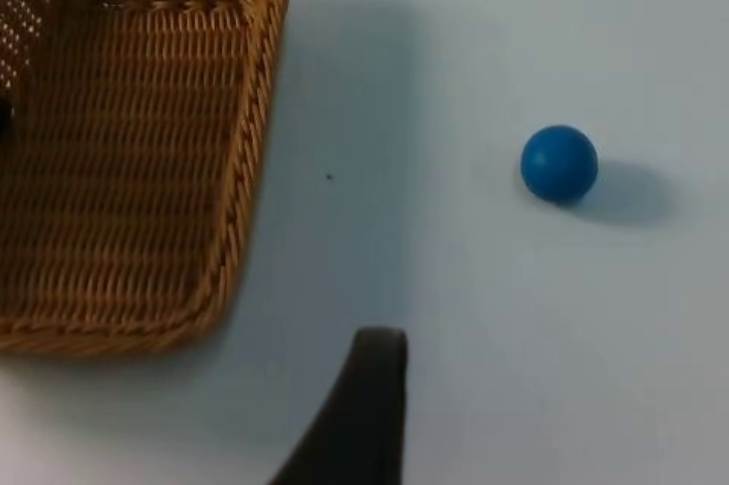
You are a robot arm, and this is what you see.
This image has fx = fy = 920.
Which way the basket @ (261,88) moves to reach the ball, left or right in the image: right.
Considering only the image's vertical axis, the way the basket @ (261,88) lies from the ball is up.
